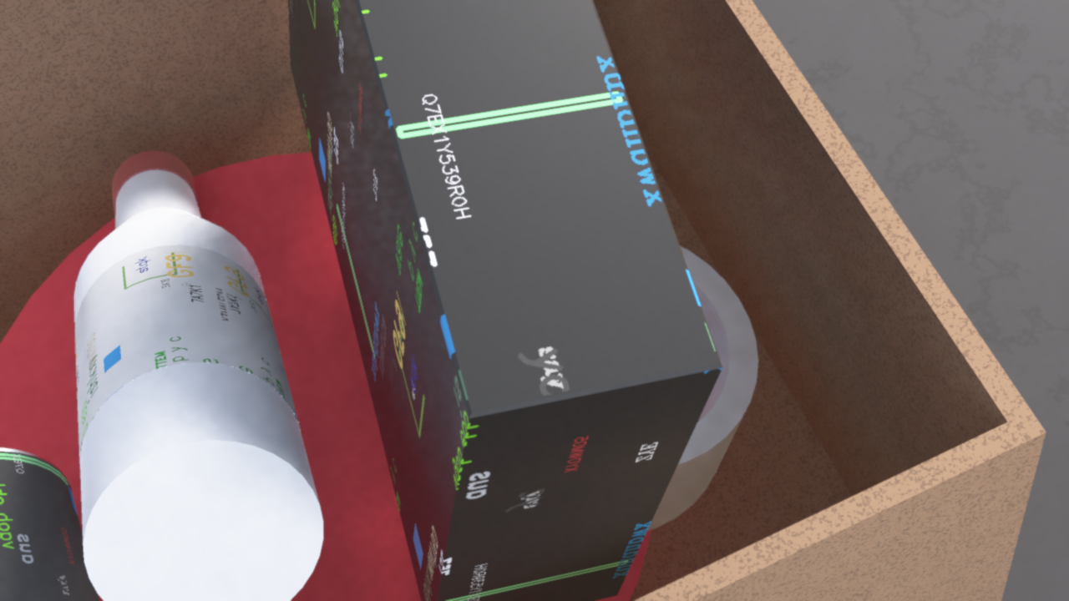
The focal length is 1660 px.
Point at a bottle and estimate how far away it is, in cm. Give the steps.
Position in the image: (185, 409)
Opposite edges: (77, 381), (285, 373)
Apparent size = sqrt((285 - 77)**2 + (381 - 373)**2) = 208 px
Physical size ~ 5.8 cm
Depth = focal length * physical size / apparent size = 1660 * 5.8 / 208 = 46.3 cm
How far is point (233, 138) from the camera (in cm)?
66.2
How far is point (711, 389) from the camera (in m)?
0.37
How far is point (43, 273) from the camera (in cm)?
68.0
